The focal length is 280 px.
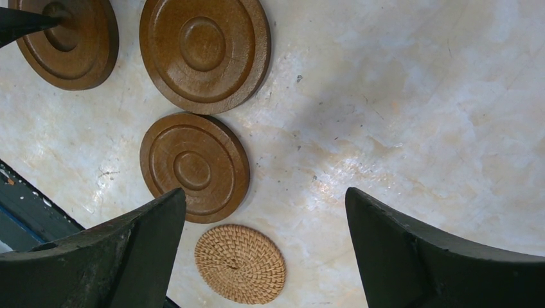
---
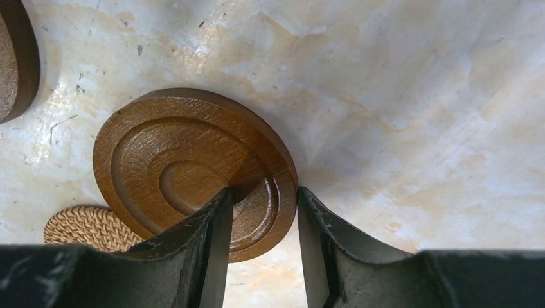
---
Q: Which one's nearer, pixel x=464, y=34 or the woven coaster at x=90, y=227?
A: pixel x=464, y=34
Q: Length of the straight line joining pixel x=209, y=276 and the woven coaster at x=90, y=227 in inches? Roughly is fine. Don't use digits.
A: five inches
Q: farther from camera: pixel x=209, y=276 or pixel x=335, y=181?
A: pixel x=335, y=181
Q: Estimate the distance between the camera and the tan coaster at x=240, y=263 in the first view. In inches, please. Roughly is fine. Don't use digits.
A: eleven inches
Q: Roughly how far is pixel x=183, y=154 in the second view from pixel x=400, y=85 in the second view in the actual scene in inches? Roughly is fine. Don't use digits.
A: four inches
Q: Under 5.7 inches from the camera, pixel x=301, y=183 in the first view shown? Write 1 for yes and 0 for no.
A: 0
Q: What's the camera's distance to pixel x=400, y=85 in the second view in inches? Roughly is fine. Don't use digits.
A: five inches
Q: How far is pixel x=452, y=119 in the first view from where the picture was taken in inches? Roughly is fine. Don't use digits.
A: eight inches
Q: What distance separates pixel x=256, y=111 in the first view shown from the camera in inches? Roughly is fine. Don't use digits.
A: nine inches
